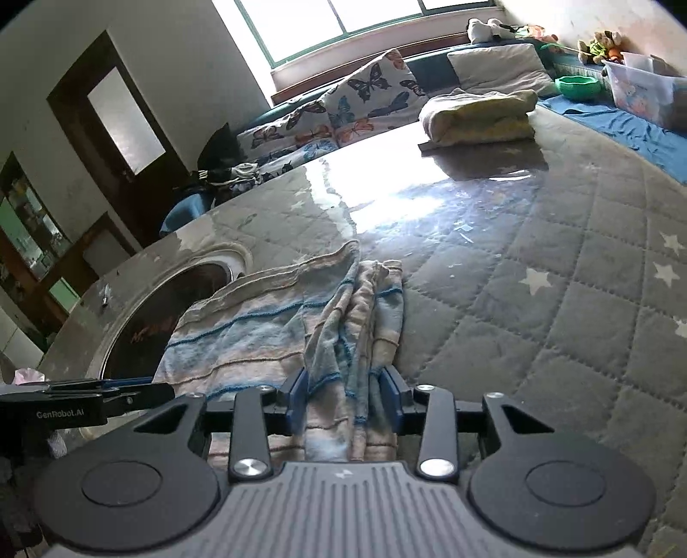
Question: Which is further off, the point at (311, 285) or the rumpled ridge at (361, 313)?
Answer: point at (311, 285)

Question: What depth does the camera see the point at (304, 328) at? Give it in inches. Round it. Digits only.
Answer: 8

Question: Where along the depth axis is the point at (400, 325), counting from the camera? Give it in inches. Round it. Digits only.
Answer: 7

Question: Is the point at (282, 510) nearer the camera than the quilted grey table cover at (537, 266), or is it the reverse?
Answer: point at (282, 510)

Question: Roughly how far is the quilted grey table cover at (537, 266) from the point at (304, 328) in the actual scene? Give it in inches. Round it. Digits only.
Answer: 6

